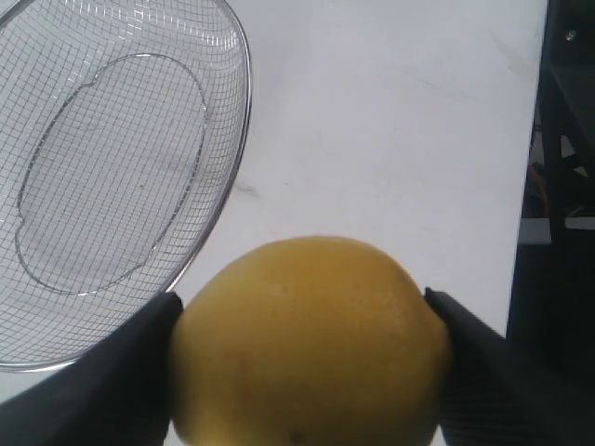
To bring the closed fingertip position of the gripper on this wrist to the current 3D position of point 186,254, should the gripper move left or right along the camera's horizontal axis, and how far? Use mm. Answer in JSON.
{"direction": "left", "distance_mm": 76}

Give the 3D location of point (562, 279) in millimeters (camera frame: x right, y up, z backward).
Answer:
(217, -62, -376)

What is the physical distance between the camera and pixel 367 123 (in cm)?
39.4

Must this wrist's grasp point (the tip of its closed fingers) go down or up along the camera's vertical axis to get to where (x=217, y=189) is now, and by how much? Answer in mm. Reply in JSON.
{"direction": "up", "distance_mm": 43}

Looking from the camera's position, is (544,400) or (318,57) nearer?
(544,400)

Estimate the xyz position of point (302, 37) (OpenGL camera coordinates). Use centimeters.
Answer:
(0.6, 15.0, -41.7)

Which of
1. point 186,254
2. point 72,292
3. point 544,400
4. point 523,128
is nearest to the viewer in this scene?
point 544,400

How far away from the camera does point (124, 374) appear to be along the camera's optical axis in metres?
0.082

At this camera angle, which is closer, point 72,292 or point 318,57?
point 72,292

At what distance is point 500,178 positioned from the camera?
1.246 ft

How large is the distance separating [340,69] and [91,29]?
8.28 inches

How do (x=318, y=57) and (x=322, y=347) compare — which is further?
(x=318, y=57)

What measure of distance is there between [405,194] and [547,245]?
0.128 m

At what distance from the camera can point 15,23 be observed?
0.346 m

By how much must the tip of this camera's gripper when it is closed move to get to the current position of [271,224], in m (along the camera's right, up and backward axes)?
(-0.021, 0.014, -0.250)

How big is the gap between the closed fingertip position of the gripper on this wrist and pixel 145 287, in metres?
0.261

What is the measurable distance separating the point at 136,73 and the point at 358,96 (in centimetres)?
19.2

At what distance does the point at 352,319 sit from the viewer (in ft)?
0.283

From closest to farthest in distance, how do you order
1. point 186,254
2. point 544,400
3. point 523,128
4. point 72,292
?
point 544,400, point 186,254, point 72,292, point 523,128

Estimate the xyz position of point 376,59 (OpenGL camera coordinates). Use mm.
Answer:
(72, 128, -412)

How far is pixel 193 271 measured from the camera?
35.9cm

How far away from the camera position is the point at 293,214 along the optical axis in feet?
1.219

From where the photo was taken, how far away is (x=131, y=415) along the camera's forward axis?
8.5cm

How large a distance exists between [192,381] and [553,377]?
6.5 cm

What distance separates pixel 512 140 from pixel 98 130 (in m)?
0.348

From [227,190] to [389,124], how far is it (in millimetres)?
160

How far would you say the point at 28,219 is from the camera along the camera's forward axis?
0.364 meters
